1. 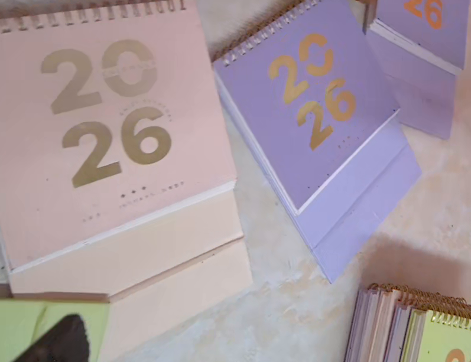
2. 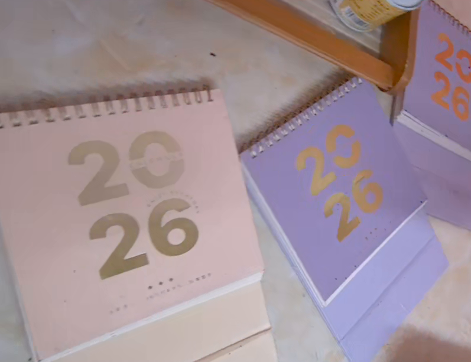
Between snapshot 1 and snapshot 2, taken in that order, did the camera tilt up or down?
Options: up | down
up
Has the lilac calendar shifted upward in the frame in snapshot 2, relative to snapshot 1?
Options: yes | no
no
